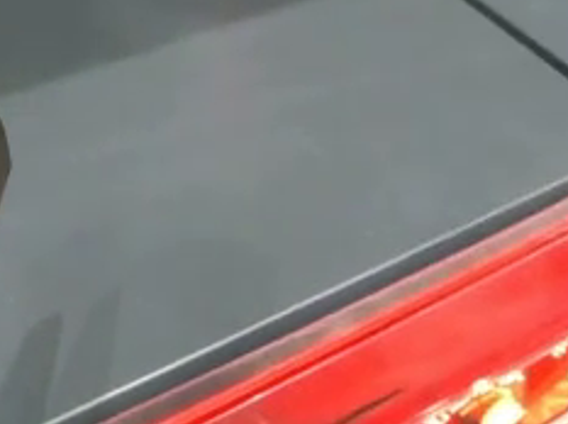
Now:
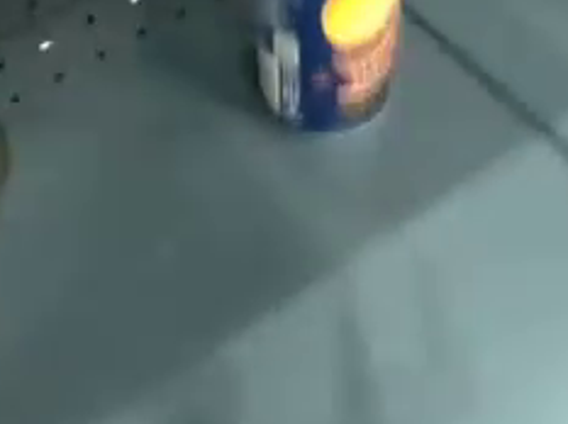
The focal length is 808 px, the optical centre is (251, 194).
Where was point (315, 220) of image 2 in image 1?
[126, 13]
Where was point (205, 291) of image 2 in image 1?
out of view
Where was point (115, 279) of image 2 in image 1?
out of view
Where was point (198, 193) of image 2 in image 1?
out of view
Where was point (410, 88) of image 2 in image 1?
out of view
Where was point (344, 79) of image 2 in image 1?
out of view
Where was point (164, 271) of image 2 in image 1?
out of view
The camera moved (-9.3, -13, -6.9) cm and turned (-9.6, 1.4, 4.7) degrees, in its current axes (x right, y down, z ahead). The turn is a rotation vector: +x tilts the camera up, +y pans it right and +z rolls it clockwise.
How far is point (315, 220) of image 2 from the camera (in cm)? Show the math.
Same point in image 1: (126, 13)
Lens distortion: small
Corrected for the turn = (126, 13) rotated by (9.6, -1.4, -4.7) degrees = (77, -125)
Disparity in y = -125 - 220 = -345 px
Pixels from centre = -125 - 194 = -319 px
Depth = (focal length * move down - pixels from centre * move ahead) / disparity = (808 * (-13) - (-319) * (-6.9)) / (-345) = (-10504 - 2201.1) / (-345) = -12705.1 / (-345) = 36.8 cm
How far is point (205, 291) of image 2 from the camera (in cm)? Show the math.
Same point in image 1: out of view, so can't triangulate
Depth ~ 34.8 cm
